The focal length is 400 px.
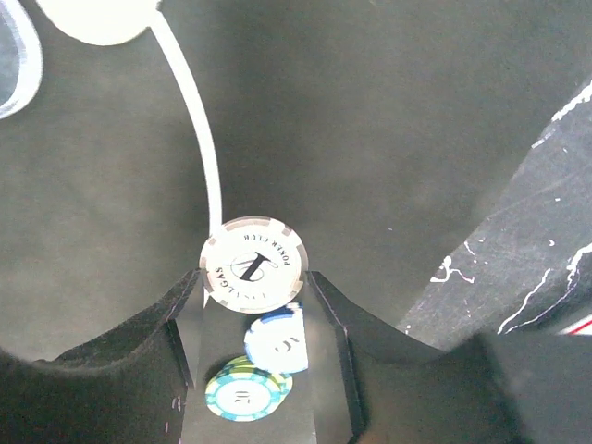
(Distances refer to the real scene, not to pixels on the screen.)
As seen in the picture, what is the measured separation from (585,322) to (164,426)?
0.679 feet

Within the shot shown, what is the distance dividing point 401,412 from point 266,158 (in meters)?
0.12

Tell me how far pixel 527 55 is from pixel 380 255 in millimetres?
93

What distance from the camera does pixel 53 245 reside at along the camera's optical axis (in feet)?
0.54

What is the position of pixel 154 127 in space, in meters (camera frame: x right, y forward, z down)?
(-0.053, 0.146, -0.036)

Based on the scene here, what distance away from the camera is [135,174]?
154mm

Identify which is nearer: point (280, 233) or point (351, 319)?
point (351, 319)

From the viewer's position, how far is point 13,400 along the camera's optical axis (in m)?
0.04

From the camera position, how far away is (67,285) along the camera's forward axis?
176mm

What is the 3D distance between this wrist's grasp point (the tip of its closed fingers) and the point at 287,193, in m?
0.04

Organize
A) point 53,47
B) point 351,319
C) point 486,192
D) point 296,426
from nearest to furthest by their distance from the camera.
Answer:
point 351,319 → point 53,47 → point 486,192 → point 296,426

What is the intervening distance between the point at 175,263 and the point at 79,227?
4.3 cm

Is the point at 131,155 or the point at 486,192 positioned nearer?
the point at 131,155

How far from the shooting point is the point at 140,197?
6.26 inches

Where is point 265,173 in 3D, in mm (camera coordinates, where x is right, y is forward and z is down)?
(-12, 160, -19)

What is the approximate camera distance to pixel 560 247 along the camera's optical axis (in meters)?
0.19

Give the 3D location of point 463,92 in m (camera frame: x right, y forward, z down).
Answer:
(0.061, 0.153, -0.048)

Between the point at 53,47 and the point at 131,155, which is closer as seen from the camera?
the point at 53,47

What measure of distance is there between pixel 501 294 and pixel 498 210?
0.05 metres

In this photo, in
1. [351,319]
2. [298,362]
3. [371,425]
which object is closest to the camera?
[371,425]

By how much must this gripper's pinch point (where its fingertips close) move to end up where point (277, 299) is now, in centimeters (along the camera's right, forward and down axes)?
(0.8, 0.4, 0.9)

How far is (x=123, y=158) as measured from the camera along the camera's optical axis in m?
0.15

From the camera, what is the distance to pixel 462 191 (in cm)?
17.4

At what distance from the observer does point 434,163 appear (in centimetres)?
16.6

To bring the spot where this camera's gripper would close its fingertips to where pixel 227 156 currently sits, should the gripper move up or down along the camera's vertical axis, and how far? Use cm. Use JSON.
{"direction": "up", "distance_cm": 4.6}

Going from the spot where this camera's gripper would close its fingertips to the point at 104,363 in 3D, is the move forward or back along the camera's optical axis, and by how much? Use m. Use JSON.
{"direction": "back", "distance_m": 0.088}

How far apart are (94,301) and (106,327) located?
0.02m
